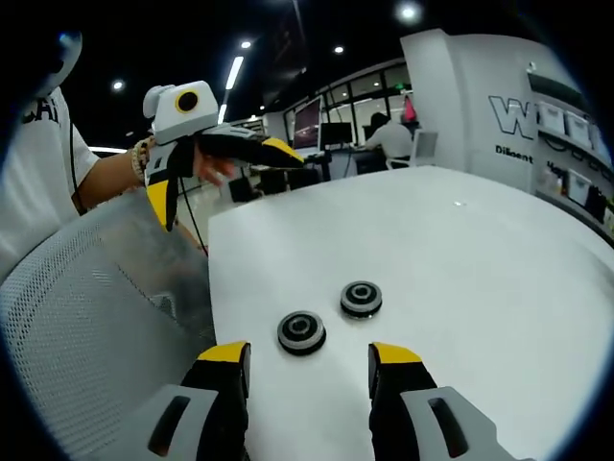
(1) Depth of the point at <370, 91> minus depth of the point at <388, 194>, in millimeters?
Solution: 2558
(2) Who's farther from the camera here, the point at <239, 116> or the point at <427, 356>?
Solution: point at <239, 116>
(3) Does the point at <260, 330> appear closer to the camera than the point at <359, 190> in this picture? Answer yes or no.
Solution: Yes
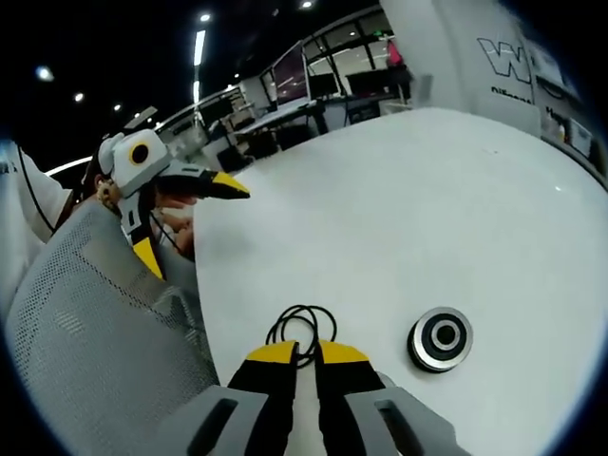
(4) Depth of the point at <183, 137> minus depth of the point at <342, 204>, in millimeters?
Solution: 3757
(5) Who's farther from the camera here, the point at <211, 153> or the point at <215, 266>?
Solution: point at <211, 153>
(6) Does the point at <474, 302> appear closer to the camera than the point at <428, 263> in this picture? Answer yes or no.
Solution: Yes
